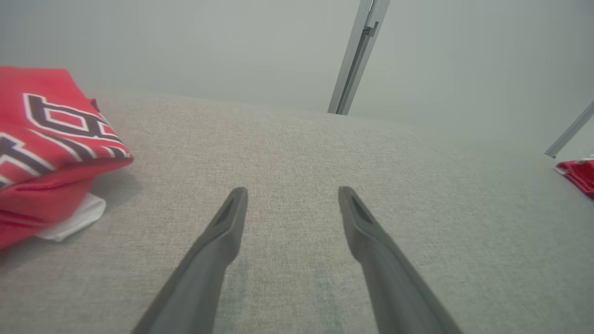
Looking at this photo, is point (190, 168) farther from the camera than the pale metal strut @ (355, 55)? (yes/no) No.
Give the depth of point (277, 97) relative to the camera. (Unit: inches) Roughly 24.4in.
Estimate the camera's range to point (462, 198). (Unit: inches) Roughly 9.2in from the viewpoint.
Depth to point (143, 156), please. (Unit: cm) It's 18.6cm away.
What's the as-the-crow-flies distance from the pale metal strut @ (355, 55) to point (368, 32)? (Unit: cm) Straight line: 6.0cm.
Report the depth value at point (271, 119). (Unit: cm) Roughly 30.1cm.
